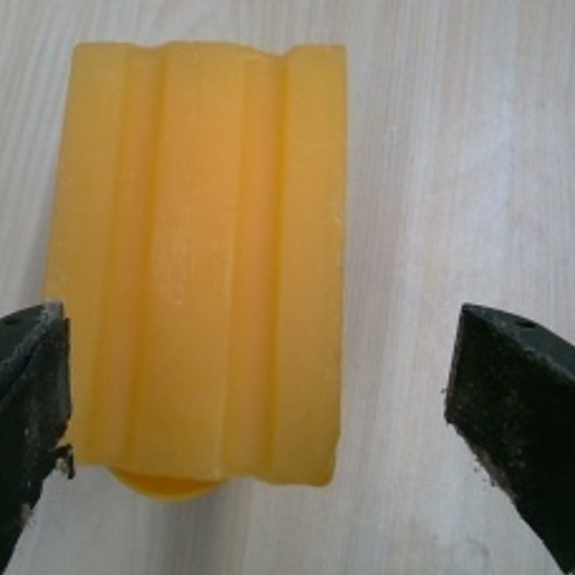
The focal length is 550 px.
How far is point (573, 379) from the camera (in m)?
0.07
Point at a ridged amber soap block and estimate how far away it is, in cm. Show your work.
Location: (195, 278)
Edges: (49, 266), (341, 273)
Span in pixels = sqrt((341 - 49)^2 + (273 - 266)^2) = 292 px
Physical span ≈ 7.0 cm
Depth = focal length * physical span / span in pixels = 550 * 7.0 / 292 = 13.2 cm
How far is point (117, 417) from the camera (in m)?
0.12
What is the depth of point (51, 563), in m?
0.20
